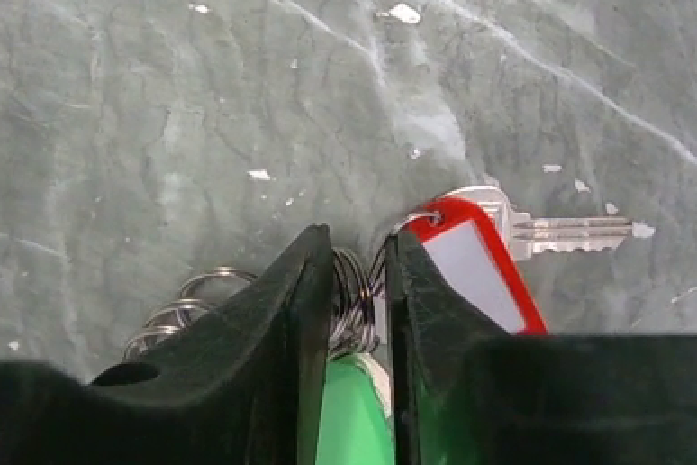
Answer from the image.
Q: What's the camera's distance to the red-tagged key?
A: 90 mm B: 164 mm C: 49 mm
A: B
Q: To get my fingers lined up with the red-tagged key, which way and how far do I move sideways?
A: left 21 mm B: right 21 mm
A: B
